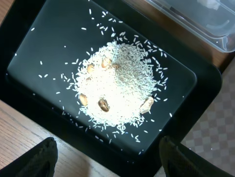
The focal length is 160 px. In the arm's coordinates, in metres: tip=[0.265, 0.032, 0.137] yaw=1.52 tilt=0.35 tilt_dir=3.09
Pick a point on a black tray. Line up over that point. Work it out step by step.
Black tray: at (22, 54)
Where the gripper would land: (105, 102)
Error right in the picture ≈ -0.124 m
Error up in the picture ≈ 0.069 m
Picture right, in the arm's axes = (cos(yaw), sin(yaw)) = (cos(1.52), sin(1.52)) = (0.051, 0.999)
Picture up, in the arm's axes = (-sin(yaw), cos(yaw)) = (-0.999, 0.051)
Move = error right × picture right + error up × picture up = -0.124 × (0.051, 0.999) + 0.069 × (-0.999, 0.051) = (-0.075, -0.120) m
Target = tip + move = (0.265, 0.032) + (-0.075, -0.120) = (0.190, -0.088) m
Distance to move = √((-0.075)² + (-0.120)²) = 0.142 m
Lined up to begin with (within 0.02 m)? 0.142 ≥ 0.02, so no
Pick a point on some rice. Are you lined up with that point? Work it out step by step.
Rice: at (115, 84)
Where the gripper would land: (105, 102)
Error right in the picture ≈ 0.015 m
Error up in the picture ≈ 0.027 m
Picture right, in the arm's axes = (cos(yaw), sin(yaw)) = (cos(1.52), sin(1.52)) = (0.051, 0.999)
Picture up, in the arm's axes = (-sin(yaw), cos(yaw)) = (-0.999, 0.051)
Move = error right × picture right + error up × picture up = 0.015 × (0.051, 0.999) + 0.027 × (-0.999, 0.051) = (-0.026, 0.016) m
Target = tip + move = (0.265, 0.032) + (-0.026, 0.016) = (0.239, 0.048) m
Distance to move = √((-0.026)² + 0.016²) = 0.031 m
Lined up (within 0.02 m)? 0.031 ≥ 0.02, so no
